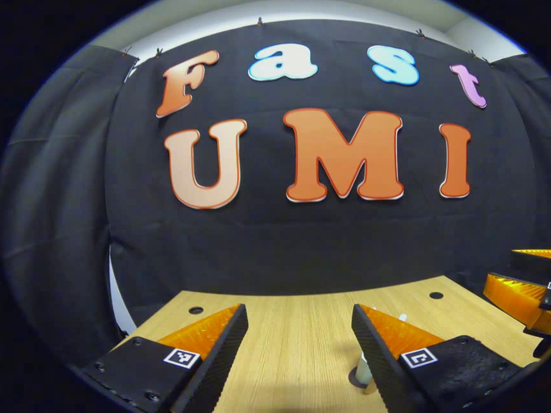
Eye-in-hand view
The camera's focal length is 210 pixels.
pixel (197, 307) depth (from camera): 0.614 metres
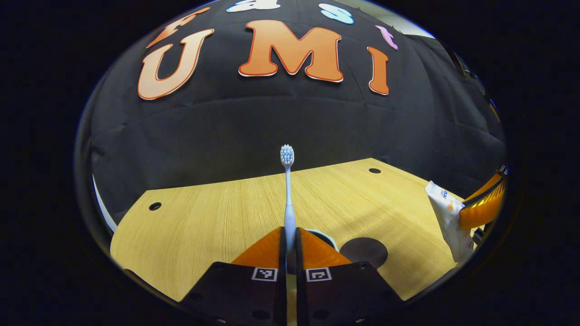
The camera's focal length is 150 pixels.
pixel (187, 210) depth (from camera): 0.331 metres
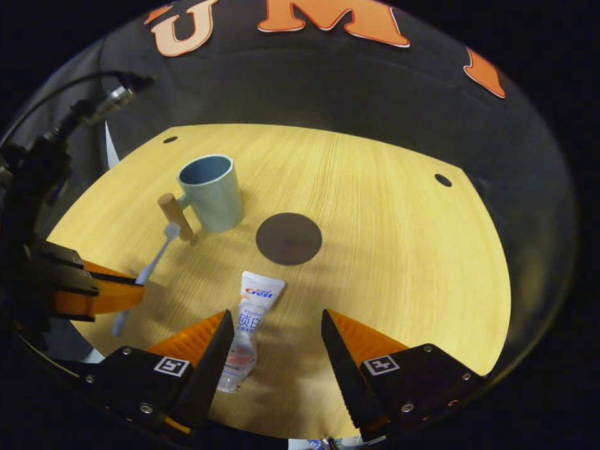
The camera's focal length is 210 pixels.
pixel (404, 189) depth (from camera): 0.371 metres
